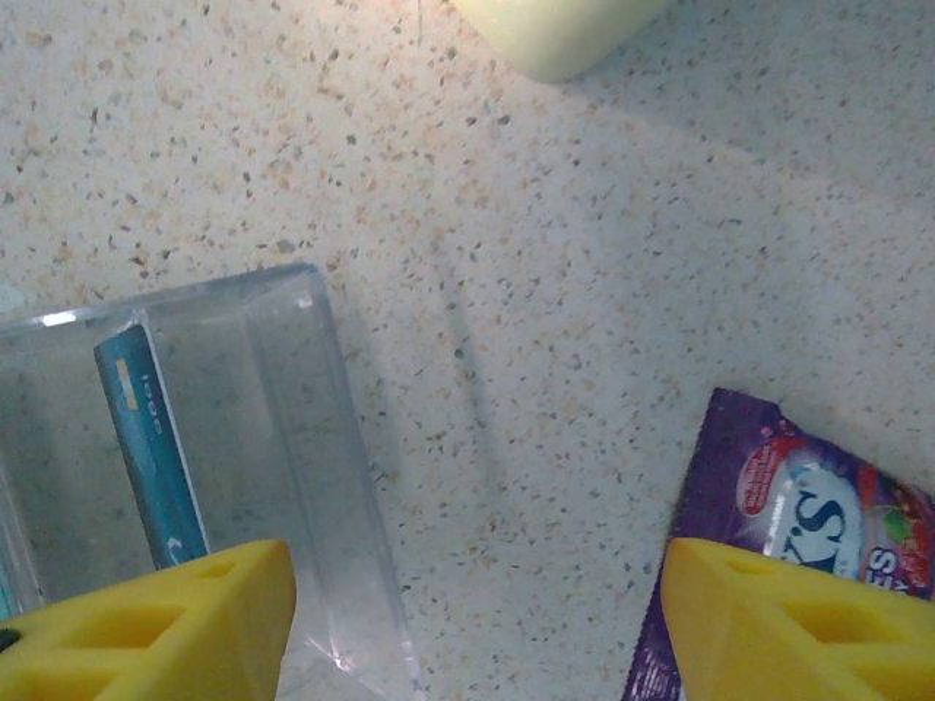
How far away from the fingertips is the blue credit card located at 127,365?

Around 75 mm to the blue credit card located at 127,365.

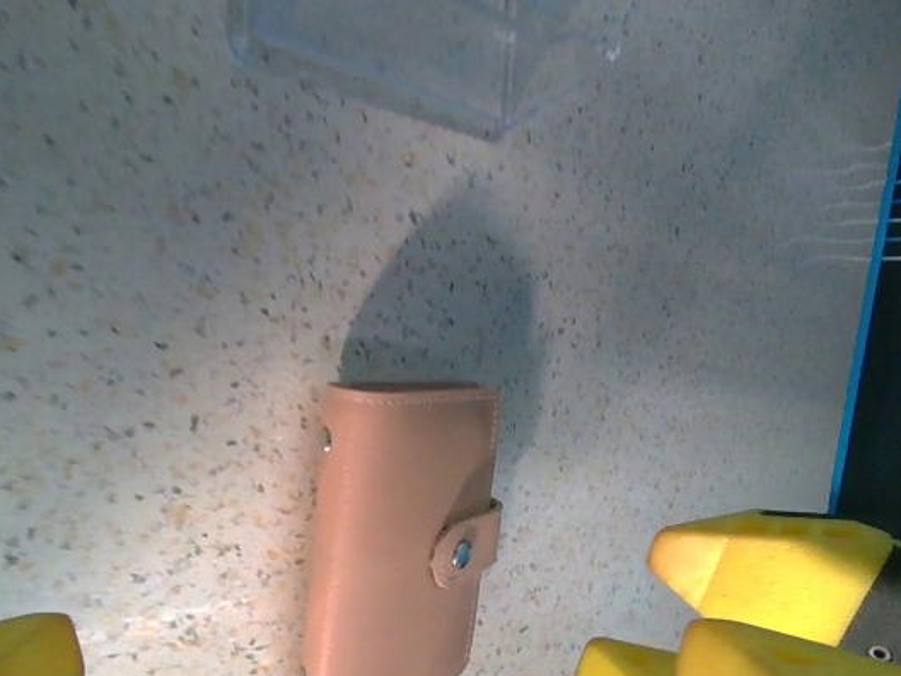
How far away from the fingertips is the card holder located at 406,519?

Around 107 mm to the card holder located at 406,519.

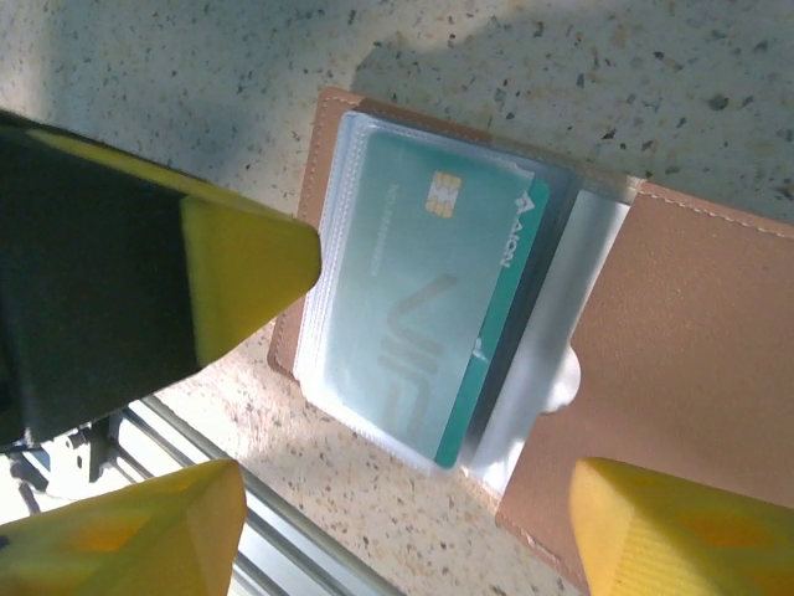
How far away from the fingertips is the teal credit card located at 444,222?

Around 68 mm to the teal credit card located at 444,222.

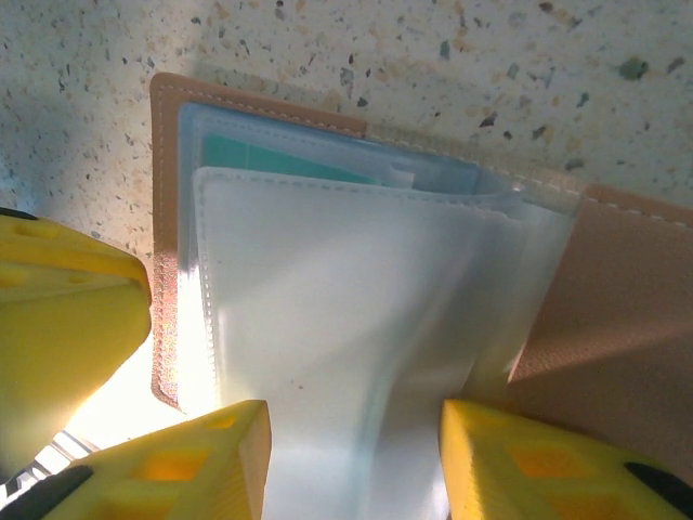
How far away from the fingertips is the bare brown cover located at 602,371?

Around 51 mm to the bare brown cover located at 602,371.

